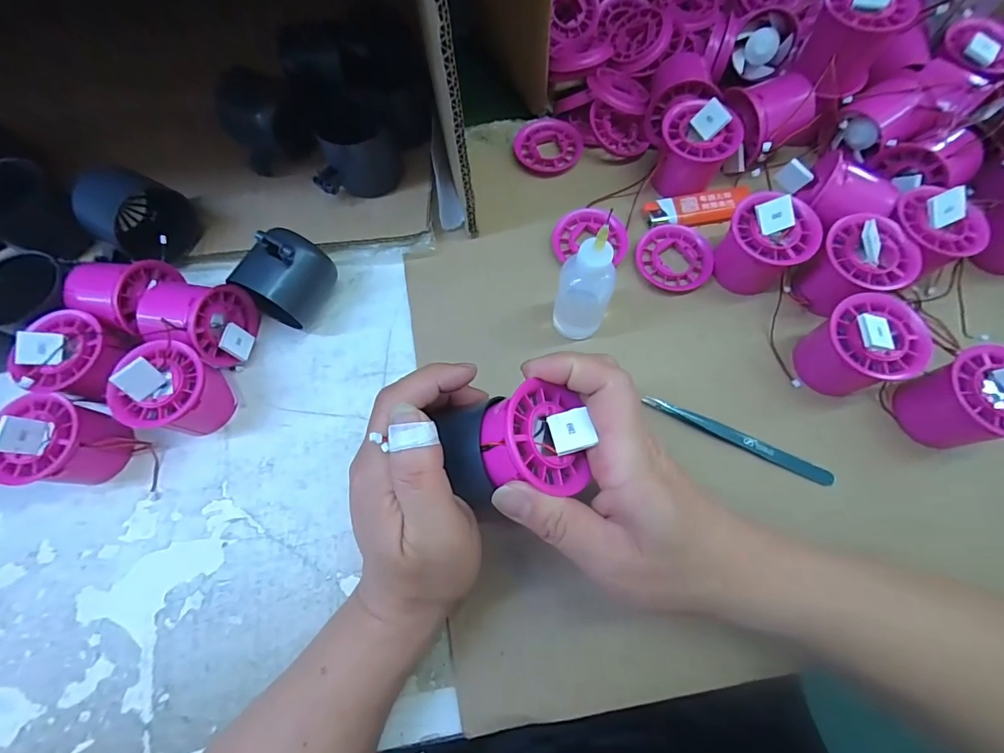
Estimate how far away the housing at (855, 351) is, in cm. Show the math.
Edge pixels: (794, 347), (934, 346)
True span across the view ≈ 9.0 cm
Span in pixels = sqrt((934 - 794)^2 + (347 - 346)^2) = 140 px
Focal length ≈ 440 px
Depth = focal length * true span / span in pixels = 440 * 9.0 / 140 = 28.3 cm
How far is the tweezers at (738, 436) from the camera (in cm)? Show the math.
Edge pixels: (643, 397), (833, 483)
True span across the view ≈ 13.8 cm
Span in pixels = sqrt((833 - 643)^2 + (483 - 397)^2) = 209 px
Depth = focal length * true span / span in pixels = 440 * 13.8 / 209 = 29.1 cm
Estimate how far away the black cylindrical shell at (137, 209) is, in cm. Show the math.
Edge pixels: (74, 183), (197, 244)
True span across the view ≈ 10.2 cm
Span in pixels = sqrt((197 - 74)^2 + (244 - 183)^2) = 137 px
Depth = focal length * true span / span in pixels = 440 * 10.2 / 137 = 32.8 cm
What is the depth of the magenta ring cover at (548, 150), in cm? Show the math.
Edge pixels: (512, 147), (584, 147)
True span across the view ≈ 6.1 cm
Span in pixels = 584 - 512 = 72 px
Depth = focal length * true span / span in pixels = 440 * 6.1 / 72 = 37.3 cm
